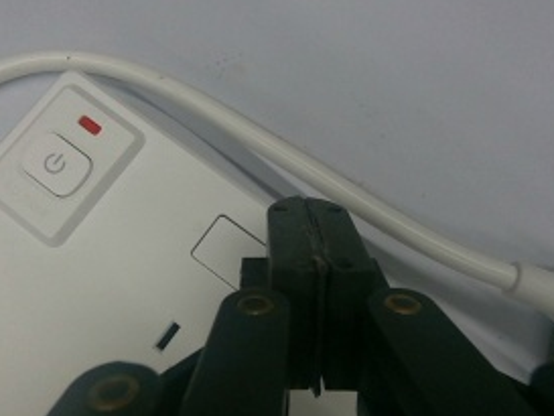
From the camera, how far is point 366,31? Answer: In this image, the depth of point 366,31 is roughly 6.0 inches.
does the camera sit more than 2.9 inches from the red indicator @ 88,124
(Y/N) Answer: Y
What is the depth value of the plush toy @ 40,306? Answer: I don't see any plush toy in this image.
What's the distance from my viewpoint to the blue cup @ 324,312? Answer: I don't see a blue cup.
